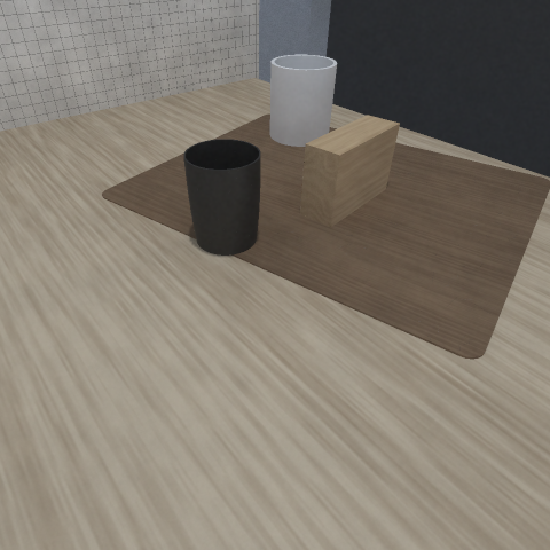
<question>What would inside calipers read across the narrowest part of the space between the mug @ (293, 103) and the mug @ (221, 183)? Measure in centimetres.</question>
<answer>19.1 cm</answer>
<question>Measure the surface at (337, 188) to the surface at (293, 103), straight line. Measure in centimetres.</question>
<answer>22.7 cm</answer>
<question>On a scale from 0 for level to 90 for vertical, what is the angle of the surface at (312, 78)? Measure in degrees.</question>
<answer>90°</answer>
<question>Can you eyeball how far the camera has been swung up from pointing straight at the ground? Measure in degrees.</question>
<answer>51°</answer>
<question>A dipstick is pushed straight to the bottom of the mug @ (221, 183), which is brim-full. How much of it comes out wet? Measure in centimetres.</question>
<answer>8.5 cm</answer>
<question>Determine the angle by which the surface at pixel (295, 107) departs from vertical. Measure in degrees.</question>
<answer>0°</answer>
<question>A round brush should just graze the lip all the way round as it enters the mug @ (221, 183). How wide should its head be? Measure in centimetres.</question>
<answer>6.8 cm</answer>
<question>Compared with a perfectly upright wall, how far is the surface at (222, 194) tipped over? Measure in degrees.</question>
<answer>1°</answer>
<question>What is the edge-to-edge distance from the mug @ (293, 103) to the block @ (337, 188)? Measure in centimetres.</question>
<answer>11.9 cm</answer>
